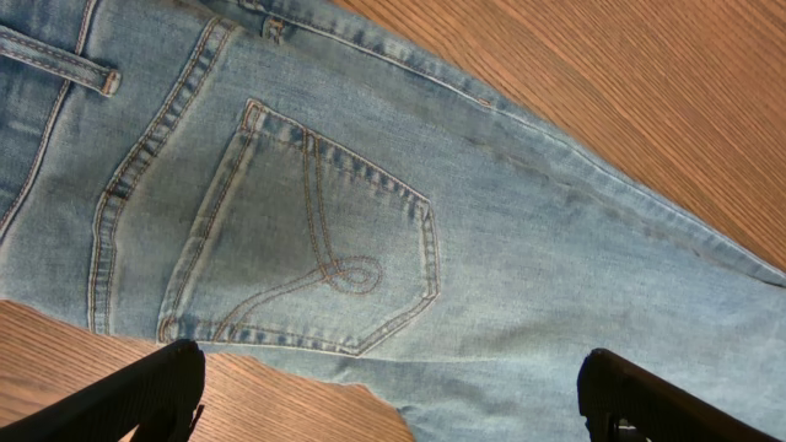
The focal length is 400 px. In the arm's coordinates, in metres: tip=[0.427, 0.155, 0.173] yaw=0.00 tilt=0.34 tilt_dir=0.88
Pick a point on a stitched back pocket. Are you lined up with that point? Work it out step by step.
Stitched back pocket: at (307, 246)
Spot straight below the gripper: (335, 221)
Gap right in the picture ≈ -0.019 m
Gap up in the picture ≈ -0.015 m
Picture right, in the arm's axes = (cos(yaw), sin(yaw)) = (cos(0.00), sin(0.00)) = (1.000, 0.000)
Picture up, in the arm's axes = (-sin(yaw), cos(yaw)) = (0.000, 1.000)
Move = gap right · picture right + gap up · picture up = -0.019 · (1.000, 0.000) + (-0.015) · (0.000, 1.000) = (-0.019, -0.015) m
New position = tip + move = (0.427, 0.155) + (-0.019, -0.015) = (0.408, 0.140) m
Length of the move = √((-0.019)² + (-0.015)²) = 0.024 m
Lined up (within 0.02 m)? 0.024 ≥ 0.02, so no
